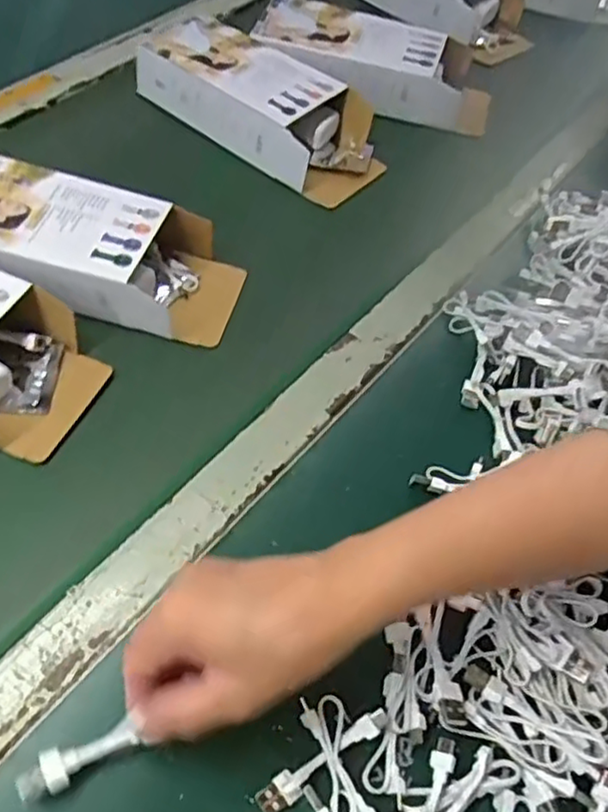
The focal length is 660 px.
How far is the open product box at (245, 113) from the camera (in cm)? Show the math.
Edge pixels: (146, 41), (379, 178)
Physical size ≈ 26.4 cm
Size in pixels = √((379 - 146)² + (178 - 41)²) = 270 px
Depth = focal length × physical size / size in pixels = 660 × 26.4 / 270 = 64.5 cm
